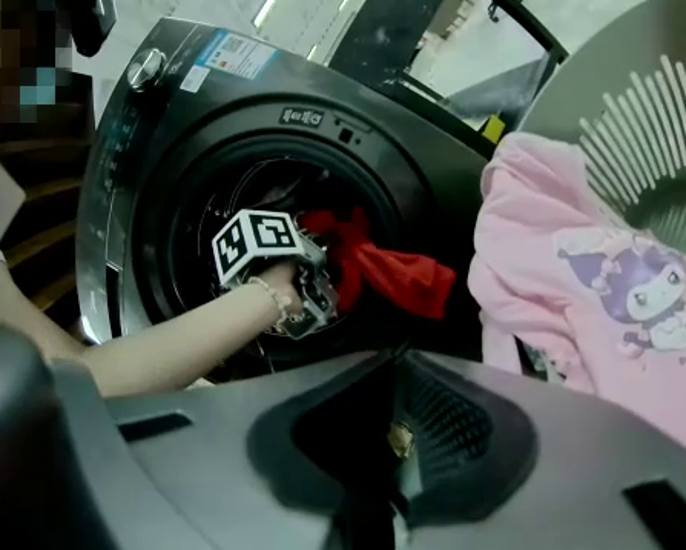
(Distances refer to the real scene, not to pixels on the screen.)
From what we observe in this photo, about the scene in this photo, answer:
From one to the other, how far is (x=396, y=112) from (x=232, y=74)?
0.241m

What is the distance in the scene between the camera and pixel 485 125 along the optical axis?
19.48 inches

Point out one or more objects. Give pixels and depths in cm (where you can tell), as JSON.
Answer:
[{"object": "red garment", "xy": [392, 272]}, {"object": "washing machine", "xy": [217, 134], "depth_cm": 27.7}, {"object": "pink shirt", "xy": [631, 304]}]

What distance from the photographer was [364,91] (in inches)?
10.67

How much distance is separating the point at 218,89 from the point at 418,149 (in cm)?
29.9

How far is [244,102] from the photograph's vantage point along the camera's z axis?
259mm

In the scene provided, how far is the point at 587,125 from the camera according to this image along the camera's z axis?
0.124 m

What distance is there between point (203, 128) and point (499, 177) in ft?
1.220

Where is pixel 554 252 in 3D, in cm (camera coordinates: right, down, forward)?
(18.0, -1.3, 14.6)

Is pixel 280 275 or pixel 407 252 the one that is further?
pixel 407 252

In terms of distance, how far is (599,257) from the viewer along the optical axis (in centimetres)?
12.0

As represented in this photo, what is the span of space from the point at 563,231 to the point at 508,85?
75.6 cm

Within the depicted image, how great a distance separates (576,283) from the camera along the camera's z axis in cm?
12.9

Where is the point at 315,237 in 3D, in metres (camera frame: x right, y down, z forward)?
(-0.041, -0.054, 0.344)

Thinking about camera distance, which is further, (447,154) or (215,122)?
(447,154)

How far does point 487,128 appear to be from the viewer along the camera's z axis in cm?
49.0

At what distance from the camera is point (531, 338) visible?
0.459ft

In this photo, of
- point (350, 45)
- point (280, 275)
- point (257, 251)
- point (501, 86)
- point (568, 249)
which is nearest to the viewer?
point (568, 249)
